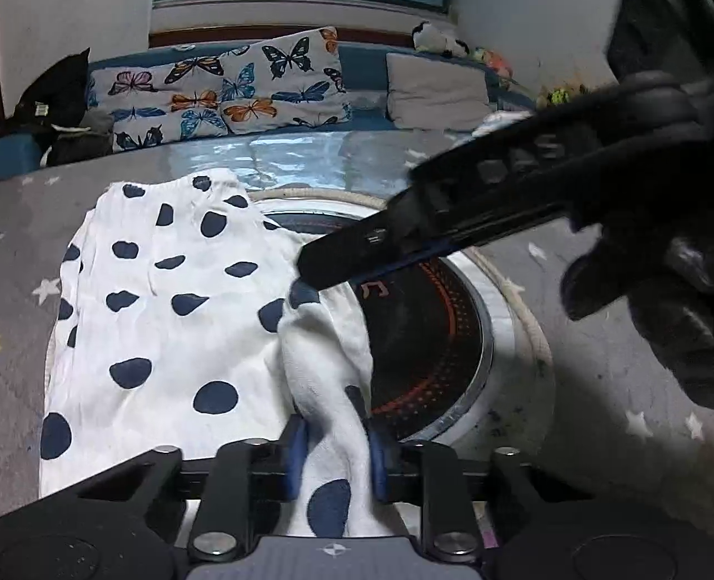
[INFO] the grey knit glove located at column 689, row 312 depth estimate: 98 mm
[INFO] the surface at column 514, row 407 or the surface at column 120, row 34 farther away: the surface at column 120, row 34
[INFO] depth reading for the surface at column 244, row 399: 171 mm
[INFO] depth to the surface at column 221, row 131: 1502 mm
[INFO] the surface at column 18, row 214 depth from viewpoint: 305 mm
